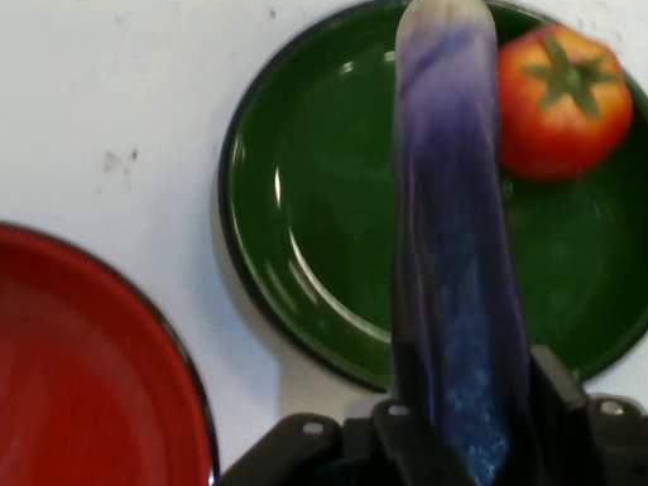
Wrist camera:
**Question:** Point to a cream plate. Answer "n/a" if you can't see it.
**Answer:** n/a

**Question:** Does this frame include the tomato?
**Answer:** Yes.

**Question:** Can the camera see the eggplant right now?
**Answer:** Yes.

**Question:** Depth to the green plate at x=308, y=229, please. In centimeters, please. Answer "n/a" if you can't see it.
**Answer:** 38.3 centimetres.

